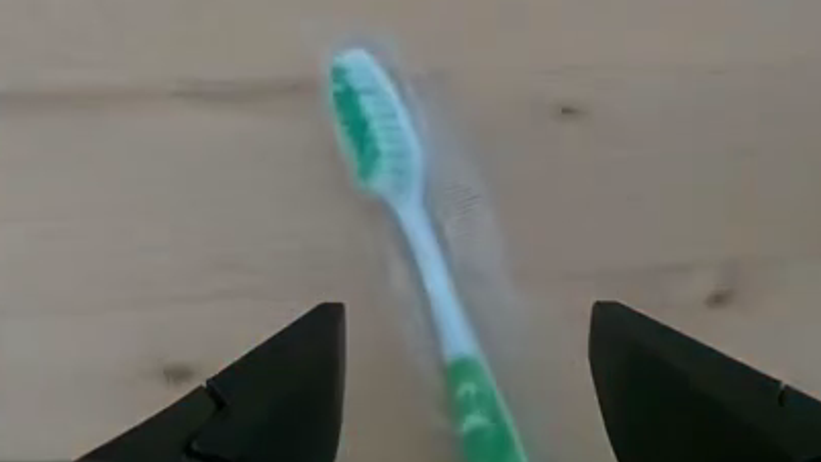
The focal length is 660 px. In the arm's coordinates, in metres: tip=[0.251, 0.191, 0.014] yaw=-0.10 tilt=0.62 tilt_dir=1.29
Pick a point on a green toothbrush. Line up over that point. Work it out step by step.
Green toothbrush: at (429, 276)
Spot straight below the gripper: (439, 335)
Offset right in the picture ≈ -0.001 m
Offset up in the picture ≈ 0.012 m
Picture right, in the arm's axes = (cos(yaw), sin(yaw)) = (cos(-0.10), sin(-0.10)) = (0.995, -0.100)
Picture up, in the arm's axes = (-sin(yaw), cos(yaw)) = (0.100, 0.995)
Move = offset right * picture right + offset up * picture up = -0.001 * (0.995, -0.100) + 0.012 * (0.100, 0.995) = (0.000, 0.012) m
Goal = tip + move = (0.251, 0.191) + (0.000, 0.012) = (0.251, 0.203) m
Length of the move = sqrt(0.000^2 + 0.012^2) = 0.012 m
Lined up already (within 0.02 m)? 0.012 < 0.02, so yes
